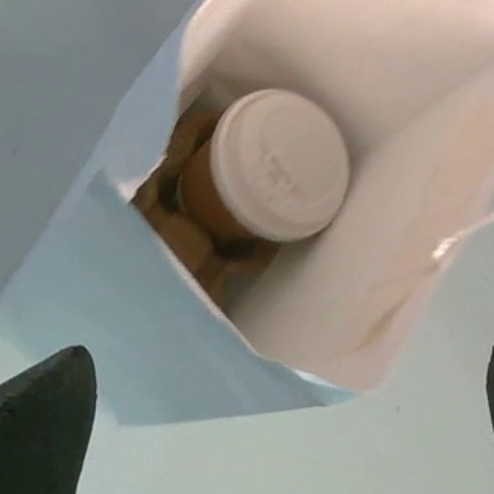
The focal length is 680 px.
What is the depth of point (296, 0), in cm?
37.5
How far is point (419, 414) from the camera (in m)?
0.561
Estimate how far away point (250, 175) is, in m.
0.377
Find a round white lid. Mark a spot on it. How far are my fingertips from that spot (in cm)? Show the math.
Where the fingertips would meet: at (290, 357), depth ≈ 14.9 cm
Round white lid: at (277, 143), depth ≈ 39.0 cm
Forward = object depth - fingertip depth = 39.0 - 14.9 = 24.1 cm
Right of the fingertips ≈ -1.0 cm
Down from the fingertips ≈ -9.4 cm
Distance = sqrt(forward^2 + right^2 + down^2) = sqrt(24.1^2 + (-1.0)^2 + (-9.4)^2) = 25.9 cm
